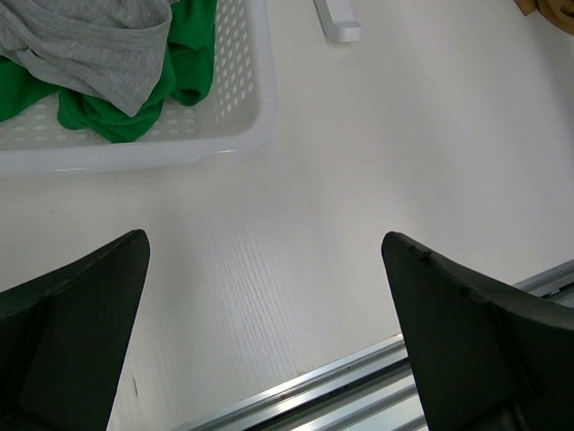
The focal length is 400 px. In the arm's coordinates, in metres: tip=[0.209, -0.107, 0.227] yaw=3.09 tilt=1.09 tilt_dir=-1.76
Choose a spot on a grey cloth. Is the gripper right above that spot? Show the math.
Grey cloth: at (74, 8)
Where the gripper would land: (204, 258)
Error right in the image ≈ -0.102 m
Error up in the image ≈ 0.149 m
Image right, in the arm's axes = (cos(yaw), sin(yaw)) = (cos(3.09), sin(3.09)) = (-0.999, 0.052)
Image up, in the arm's axes = (-sin(yaw), cos(yaw)) = (-0.052, -0.999)
Move = error right × image right + error up × image up = -0.102 × (-0.999, 0.052) + 0.149 × (-0.052, -0.999) = (0.094, -0.154) m
Goal = tip + move = (0.209, -0.107) + (0.094, -0.154) = (0.303, -0.261) m
Length of the move = √(0.094² + (-0.154)²) = 0.180 m
Lined up (within 0.02 m)? 0.180 ≥ 0.02, so no
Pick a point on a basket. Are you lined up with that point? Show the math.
Basket: at (234, 119)
Where the gripper would land: (204, 258)
Error right in the image ≈ 0.012 m
Error up in the image ≈ 0.107 m
Image right, in the arm's axes = (cos(yaw), sin(yaw)) = (cos(3.09), sin(3.09)) = (-0.999, 0.052)
Image up, in the arm's axes = (-sin(yaw), cos(yaw)) = (-0.052, -0.999)
Move = error right × image right + error up × image up = 0.012 × (-0.999, 0.052) + 0.107 × (-0.052, -0.999) = (-0.018, -0.106) m
Goal = tip + move = (0.209, -0.107) + (-0.018, -0.106) = (0.191, -0.213) m
Length of the move = √((-0.018)² + (-0.106)²) = 0.108 m
Lined up (within 0.02 m)? 0.108 ≥ 0.02, so no
